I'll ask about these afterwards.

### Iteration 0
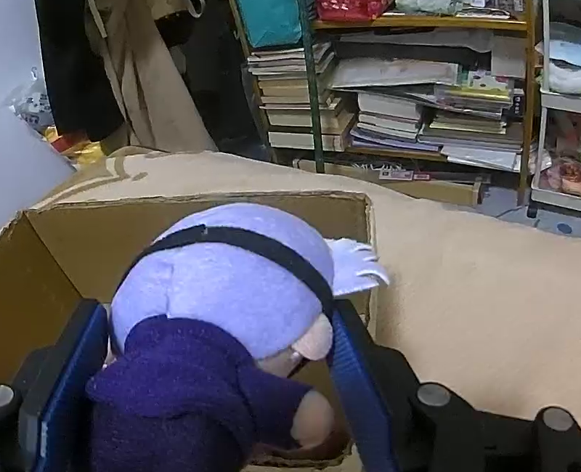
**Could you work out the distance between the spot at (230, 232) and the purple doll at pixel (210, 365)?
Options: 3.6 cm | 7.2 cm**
3.6 cm

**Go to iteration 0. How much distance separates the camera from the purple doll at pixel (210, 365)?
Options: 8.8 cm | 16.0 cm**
8.8 cm


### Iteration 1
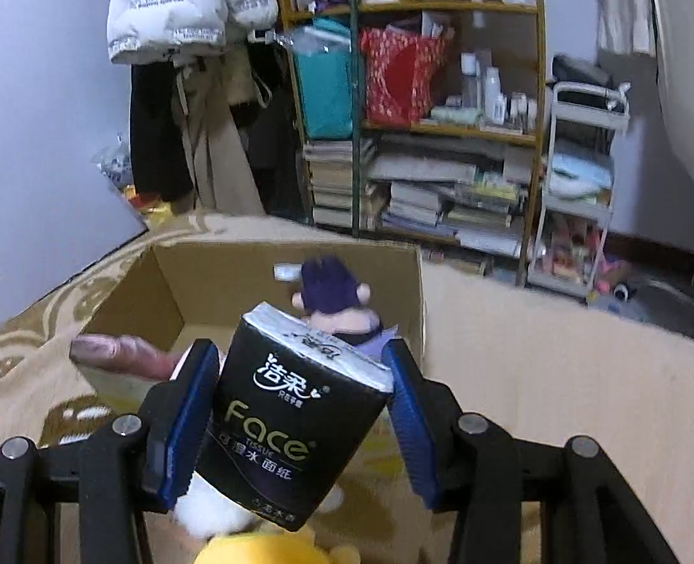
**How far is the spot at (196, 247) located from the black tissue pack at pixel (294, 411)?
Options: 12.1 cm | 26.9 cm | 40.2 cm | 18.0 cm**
26.9 cm

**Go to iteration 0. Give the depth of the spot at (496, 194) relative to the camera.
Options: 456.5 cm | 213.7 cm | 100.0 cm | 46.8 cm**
100.0 cm


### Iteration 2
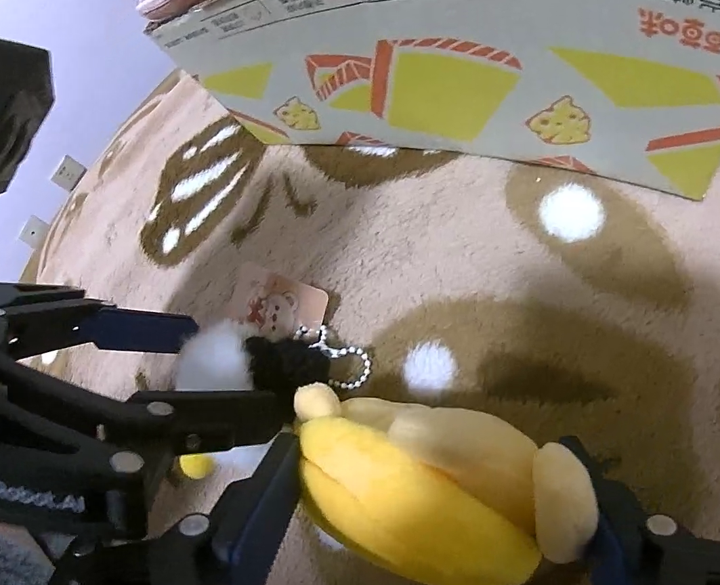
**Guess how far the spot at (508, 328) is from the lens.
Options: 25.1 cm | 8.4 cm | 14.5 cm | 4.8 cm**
14.5 cm

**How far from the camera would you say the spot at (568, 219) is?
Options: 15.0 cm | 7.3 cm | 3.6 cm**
15.0 cm

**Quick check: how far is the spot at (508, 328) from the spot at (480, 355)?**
1.4 cm

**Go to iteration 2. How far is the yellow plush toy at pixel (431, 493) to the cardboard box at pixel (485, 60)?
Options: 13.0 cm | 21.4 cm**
13.0 cm

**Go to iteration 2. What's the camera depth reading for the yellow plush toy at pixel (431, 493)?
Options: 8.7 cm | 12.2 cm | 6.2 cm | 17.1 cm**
8.7 cm


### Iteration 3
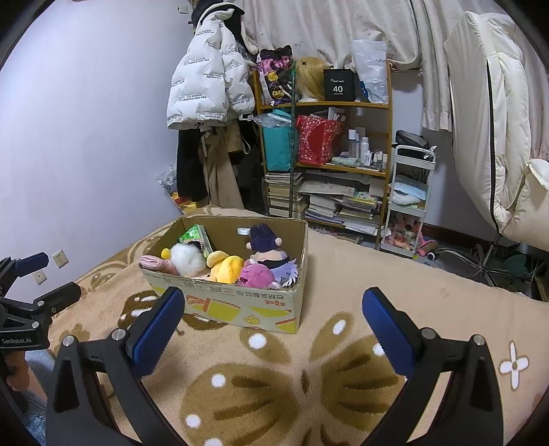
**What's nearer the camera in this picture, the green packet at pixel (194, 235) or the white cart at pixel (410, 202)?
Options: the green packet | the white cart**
the green packet

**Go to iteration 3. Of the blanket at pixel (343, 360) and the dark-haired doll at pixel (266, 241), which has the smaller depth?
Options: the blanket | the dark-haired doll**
the blanket

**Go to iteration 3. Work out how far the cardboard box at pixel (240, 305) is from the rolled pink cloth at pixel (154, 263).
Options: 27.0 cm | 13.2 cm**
13.2 cm

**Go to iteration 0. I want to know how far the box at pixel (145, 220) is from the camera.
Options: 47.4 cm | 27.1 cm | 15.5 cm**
27.1 cm

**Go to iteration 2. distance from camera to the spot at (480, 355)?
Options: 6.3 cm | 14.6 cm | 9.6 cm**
14.6 cm

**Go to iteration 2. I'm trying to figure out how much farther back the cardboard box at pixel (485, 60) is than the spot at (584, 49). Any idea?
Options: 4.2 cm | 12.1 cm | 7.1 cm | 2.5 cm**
2.5 cm

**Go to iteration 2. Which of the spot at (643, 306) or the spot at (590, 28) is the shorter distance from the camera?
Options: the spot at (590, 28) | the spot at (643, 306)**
the spot at (590, 28)

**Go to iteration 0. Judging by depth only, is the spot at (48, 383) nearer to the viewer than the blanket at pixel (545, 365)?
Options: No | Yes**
Yes

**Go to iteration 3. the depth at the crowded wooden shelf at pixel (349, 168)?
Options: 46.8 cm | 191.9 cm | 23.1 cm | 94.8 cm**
94.8 cm

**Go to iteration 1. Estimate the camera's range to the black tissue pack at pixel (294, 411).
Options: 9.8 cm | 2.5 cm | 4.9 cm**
9.8 cm

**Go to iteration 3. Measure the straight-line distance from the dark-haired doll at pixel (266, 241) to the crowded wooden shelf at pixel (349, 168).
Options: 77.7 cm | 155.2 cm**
77.7 cm

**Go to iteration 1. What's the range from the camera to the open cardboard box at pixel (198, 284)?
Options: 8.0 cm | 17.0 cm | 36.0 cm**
36.0 cm

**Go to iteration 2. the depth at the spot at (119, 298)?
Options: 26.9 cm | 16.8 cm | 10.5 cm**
26.9 cm

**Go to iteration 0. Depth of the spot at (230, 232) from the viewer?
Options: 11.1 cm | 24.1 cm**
11.1 cm

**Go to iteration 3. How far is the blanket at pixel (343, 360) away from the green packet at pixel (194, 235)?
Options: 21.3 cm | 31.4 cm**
31.4 cm

